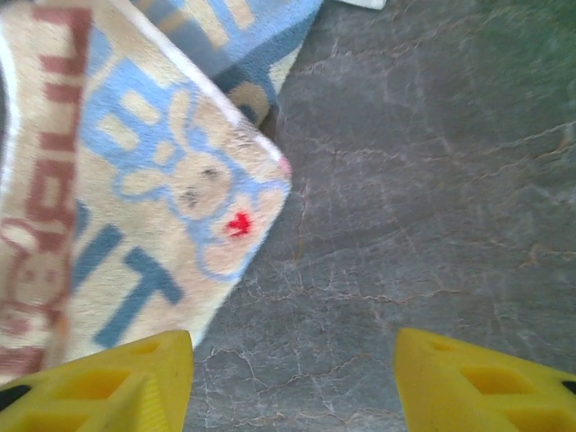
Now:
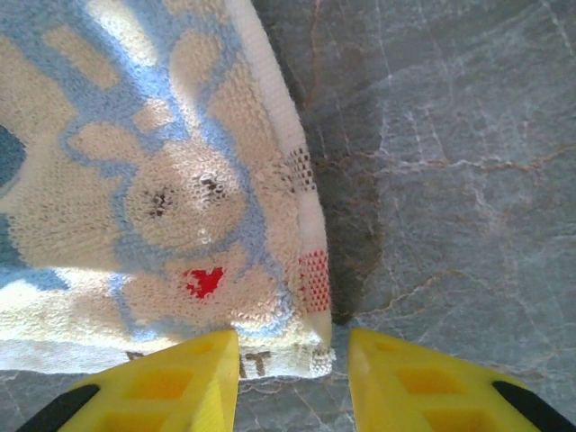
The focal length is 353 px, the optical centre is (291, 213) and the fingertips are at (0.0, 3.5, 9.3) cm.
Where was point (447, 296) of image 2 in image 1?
[362, 368]
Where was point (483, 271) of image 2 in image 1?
[379, 355]
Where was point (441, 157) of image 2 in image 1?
[358, 293]
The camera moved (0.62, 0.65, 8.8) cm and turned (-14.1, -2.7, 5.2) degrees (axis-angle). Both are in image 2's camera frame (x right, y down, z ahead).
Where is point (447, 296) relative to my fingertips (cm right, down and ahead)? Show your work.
Same point in image 1: (362, 368)
Lens distortion: small
Without the rotation = (362, 368) rotated by (14.1, 2.7, -5.2) degrees = (383, 267)
Parallax in x = 383 - 447 = -64 px
Pixels from centre = 383 - 291 = 92 px
Depth = (focal length * move right - pixels from centre * move ahead) / parallax = (353 * 0.62 - 92 * 8.8) / (-64) = (218.86 - 809.6) / (-64) = -590.74 / (-64) = 9.2 cm
Right of the camera = (x - centre x) * depth / focal length = (447 - 291) * 9.2 / 353 = 4.1 cm
Down from the camera = (y - centre y) * depth / focal length = (296 - 213) * 9.2 / 353 = 2.2 cm
Offset = (right, down, depth) - fingertips = (4.1, 2.2, 9.2) - (0.0, 3.5, 9.3) = (4.1, -1.3, -0.1) cm
Between the fingers? maybe
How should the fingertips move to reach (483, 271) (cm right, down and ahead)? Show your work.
Same point in image 1: (379, 355)
Lens distortion: small
Without the rotation = (379, 355) rotated by (14.1, 2.7, -5.2) degrees = (399, 254)
Parallax in x = 399 - 483 = -84 px
Pixels from centre = 399 - 291 = 108 px
Depth = (focal length * move right - pixels from centre * move ahead) / parallax = (353 * 0.62 - 108 * 8.8) / (-84) = (218.86 - 950.4) / (-84) = -731.54 / (-84) = 8.7 cm
Right of the camera = (x - centre x) * depth / focal length = (483 - 291) * 8.7 / 353 = 4.7 cm
Down from the camera = (y - centre y) * depth / focal length = (271 - 213) * 8.7 / 353 = 1.4 cm
Offset = (right, down, depth) - fingertips = (4.7, 1.4, 8.7) - (0.0, 3.5, 9.3) = (4.7, -2.1, -0.6) cm
Between the fingers? no
